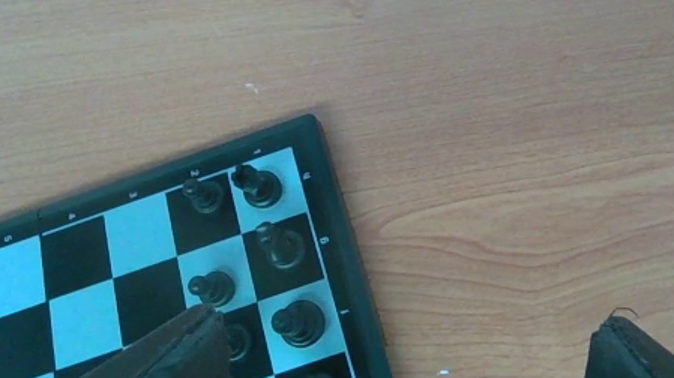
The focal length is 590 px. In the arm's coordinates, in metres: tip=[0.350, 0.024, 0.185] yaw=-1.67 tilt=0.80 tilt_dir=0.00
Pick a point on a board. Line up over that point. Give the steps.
Board: at (36, 296)
Where the gripper would land: (455, 349)
Offset right in the image: about -0.192 m
Offset up in the image: about 0.020 m
Image right, in the arm's axes = (cos(yaw), sin(yaw)) = (cos(-1.67), sin(-1.67)) = (-0.099, -0.995)
Image up, in the arm's axes = (-sin(yaw), cos(yaw)) = (0.995, -0.099)
Move = offset right * image right + offset up * image up = -0.192 * (-0.099, -0.995) + 0.020 * (0.995, -0.099) = (0.039, 0.189) m
Target = tip + move = (0.350, 0.024) + (0.039, 0.189) = (0.389, 0.213) m
Length of the move = sqrt(0.039^2 + 0.189^2) = 0.193 m
Already lined up (within 0.02 m)? 0.193 >= 0.02, so no
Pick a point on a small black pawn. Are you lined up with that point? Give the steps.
Small black pawn: at (260, 185)
Where the gripper would land: (455, 349)
Offset right in the image: about -0.084 m
Offset up in the image: about 0.068 m
Image right, in the arm's axes = (cos(yaw), sin(yaw)) = (cos(-1.67), sin(-1.67)) = (-0.099, -0.995)
Image up, in the arm's axes = (-sin(yaw), cos(yaw)) = (0.995, -0.099)
Move = offset right * image right + offset up * image up = -0.084 * (-0.099, -0.995) + 0.068 * (0.995, -0.099) = (0.076, 0.077) m
Target = tip + move = (0.350, 0.024) + (0.076, 0.077) = (0.426, 0.101) m
Length of the move = sqrt(0.076^2 + 0.077^2) = 0.108 m
Lined up (within 0.02 m)? 0.108 >= 0.02, so no
